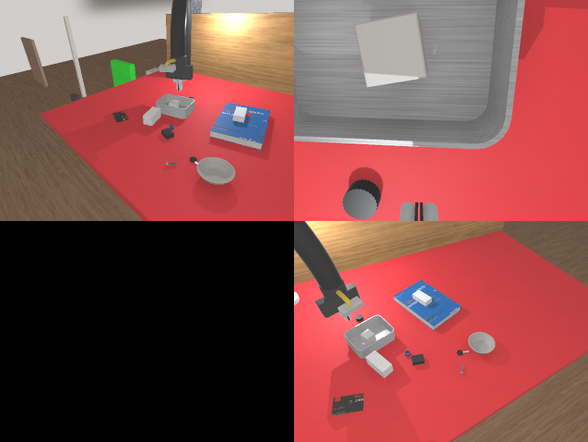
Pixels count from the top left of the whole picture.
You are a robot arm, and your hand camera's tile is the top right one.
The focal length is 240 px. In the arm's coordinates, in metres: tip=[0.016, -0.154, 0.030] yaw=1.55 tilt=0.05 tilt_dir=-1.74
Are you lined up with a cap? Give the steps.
Cap: at (362, 199)
Spot straight below the gripper: (423, 171)
Gap right in the image: about -0.046 m
Gap up in the image: about -0.019 m
Image right, in the arm's axes = (cos(yaw), sin(yaw)) = (cos(1.55), sin(1.55)) = (0.021, 1.000)
Image up, in the arm's axes = (-sin(yaw), cos(yaw)) = (-1.000, 0.021)
Move = gap right * image right + gap up * image up = -0.046 * (0.021, 1.000) + (-0.019) * (-1.000, 0.021) = (0.018, -0.046) m
New position = tip + move = (0.016, -0.154) + (0.018, -0.046) = (0.034, -0.200) m
Length of the move = sqrt(0.018^2 + (-0.046)^2) = 0.049 m
Lined up (within 0.02 m)? 0.049 >= 0.02, so no
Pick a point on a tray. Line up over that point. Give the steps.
Tray: at (332, 91)
Spot straight below the gripper: (423, 171)
Gap right in the image: about -0.066 m
Gap up in the image: about 0.062 m
Image right, in the arm's axes = (cos(yaw), sin(yaw)) = (cos(1.55), sin(1.55)) = (0.021, 1.000)
Image up, in the arm's axes = (-sin(yaw), cos(yaw)) = (-1.000, 0.021)
Move = gap right * image right + gap up * image up = -0.066 * (0.021, 1.000) + 0.062 * (-1.000, 0.021) = (-0.063, -0.065) m
New position = tip + move = (0.016, -0.154) + (-0.063, -0.065) = (-0.047, -0.219) m
Length of the move = sqrt((-0.063)^2 + (-0.065)^2) = 0.091 m
Lined up to begin with (within 0.02 m)? 0.091 >= 0.02, so no
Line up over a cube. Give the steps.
Cube: at (392, 49)
Spot straight below the gripper: (423, 171)
Gap right in the image: about -0.017 m
Gap up in the image: about 0.092 m
Image right, in the arm's axes = (cos(yaw), sin(yaw)) = (cos(1.55), sin(1.55)) = (0.021, 1.000)
Image up, in the arm's axes = (-sin(yaw), cos(yaw)) = (-1.000, 0.021)
Move = gap right * image right + gap up * image up = -0.017 * (0.021, 1.000) + 0.092 * (-1.000, 0.021) = (-0.092, -0.015) m
New position = tip + move = (0.016, -0.154) + (-0.092, -0.015) = (-0.076, -0.169) m
Length of the move = sqrt((-0.092)^2 + (-0.015)^2) = 0.093 m
Lined up to begin with (within 0.02 m)? 0.093 >= 0.02, so no
